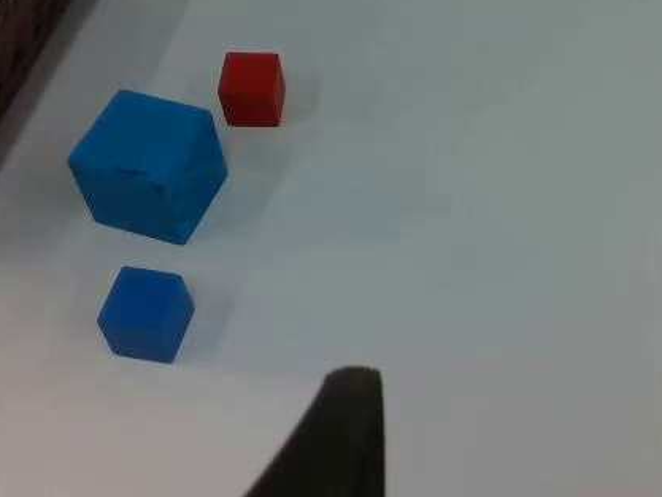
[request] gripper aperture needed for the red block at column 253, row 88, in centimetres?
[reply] 3.6 centimetres
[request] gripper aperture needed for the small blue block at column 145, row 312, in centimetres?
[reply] 3.9 centimetres
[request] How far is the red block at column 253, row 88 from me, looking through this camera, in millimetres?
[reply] 520 millimetres
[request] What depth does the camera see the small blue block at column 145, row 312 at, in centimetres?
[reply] 42.8 centimetres
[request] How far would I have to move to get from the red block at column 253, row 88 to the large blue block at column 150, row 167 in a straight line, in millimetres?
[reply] 87 millimetres
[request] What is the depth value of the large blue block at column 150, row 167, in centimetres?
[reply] 45.4 centimetres
